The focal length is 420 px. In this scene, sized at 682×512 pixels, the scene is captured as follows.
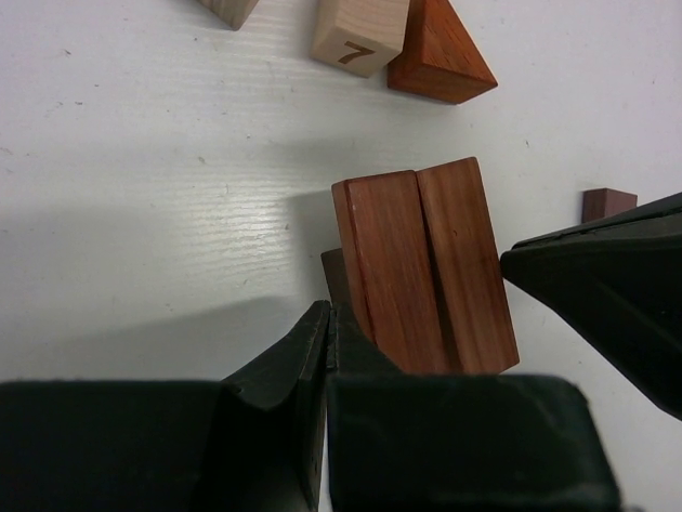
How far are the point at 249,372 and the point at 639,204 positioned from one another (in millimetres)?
286

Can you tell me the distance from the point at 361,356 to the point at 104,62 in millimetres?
143

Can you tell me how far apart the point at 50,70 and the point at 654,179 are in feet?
1.09

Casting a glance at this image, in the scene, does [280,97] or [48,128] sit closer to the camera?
[48,128]

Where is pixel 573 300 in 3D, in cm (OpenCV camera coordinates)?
(8.6, 1.6, 15.4)

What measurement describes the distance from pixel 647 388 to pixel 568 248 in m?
0.05

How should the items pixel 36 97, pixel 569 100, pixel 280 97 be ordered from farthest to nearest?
pixel 569 100 > pixel 280 97 > pixel 36 97

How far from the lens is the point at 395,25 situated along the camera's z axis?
167 millimetres

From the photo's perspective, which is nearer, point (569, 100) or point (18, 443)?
point (18, 443)

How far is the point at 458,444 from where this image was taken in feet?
0.10

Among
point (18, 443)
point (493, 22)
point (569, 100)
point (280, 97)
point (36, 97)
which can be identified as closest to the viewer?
point (18, 443)

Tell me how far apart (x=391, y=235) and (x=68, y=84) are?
0.13 m

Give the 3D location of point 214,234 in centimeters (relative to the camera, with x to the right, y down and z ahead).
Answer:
(-5.0, -0.9, 16.9)

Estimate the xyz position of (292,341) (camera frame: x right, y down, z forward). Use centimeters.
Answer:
(-1.2, 2.1, 10.3)

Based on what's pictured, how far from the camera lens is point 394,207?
152 millimetres

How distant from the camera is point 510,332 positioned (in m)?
0.17

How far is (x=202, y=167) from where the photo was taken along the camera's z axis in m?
0.17

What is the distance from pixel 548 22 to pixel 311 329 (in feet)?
0.76

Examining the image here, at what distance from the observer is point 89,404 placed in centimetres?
3.3

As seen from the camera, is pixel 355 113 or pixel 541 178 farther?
pixel 541 178

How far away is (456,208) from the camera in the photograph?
161 mm

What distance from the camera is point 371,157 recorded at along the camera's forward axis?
0.20 m

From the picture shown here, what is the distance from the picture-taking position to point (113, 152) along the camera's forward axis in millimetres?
155
